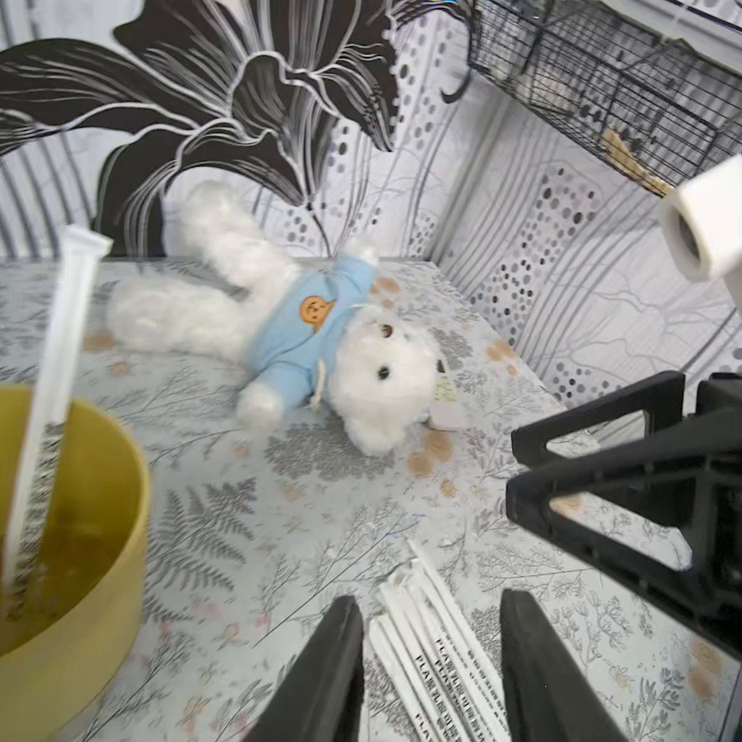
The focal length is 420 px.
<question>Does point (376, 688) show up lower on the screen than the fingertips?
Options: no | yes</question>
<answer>yes</answer>
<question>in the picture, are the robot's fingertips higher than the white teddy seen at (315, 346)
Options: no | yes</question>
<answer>no</answer>
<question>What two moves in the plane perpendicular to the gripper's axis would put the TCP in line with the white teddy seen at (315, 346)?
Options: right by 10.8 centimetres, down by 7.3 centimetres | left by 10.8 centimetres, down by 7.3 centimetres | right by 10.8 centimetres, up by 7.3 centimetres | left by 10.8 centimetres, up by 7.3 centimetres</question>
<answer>left by 10.8 centimetres, down by 7.3 centimetres</answer>
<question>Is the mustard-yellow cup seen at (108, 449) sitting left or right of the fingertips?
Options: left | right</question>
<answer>left</answer>
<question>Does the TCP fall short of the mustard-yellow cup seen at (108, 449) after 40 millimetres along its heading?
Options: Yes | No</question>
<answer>Yes</answer>
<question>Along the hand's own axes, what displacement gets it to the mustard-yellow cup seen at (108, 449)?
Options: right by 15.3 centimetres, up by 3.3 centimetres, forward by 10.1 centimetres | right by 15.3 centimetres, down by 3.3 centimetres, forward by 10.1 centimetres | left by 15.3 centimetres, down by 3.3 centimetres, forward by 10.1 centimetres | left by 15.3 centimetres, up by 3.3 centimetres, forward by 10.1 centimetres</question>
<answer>left by 15.3 centimetres, down by 3.3 centimetres, forward by 10.1 centimetres</answer>
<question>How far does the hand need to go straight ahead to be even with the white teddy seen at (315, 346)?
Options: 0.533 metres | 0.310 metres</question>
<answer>0.310 metres</answer>
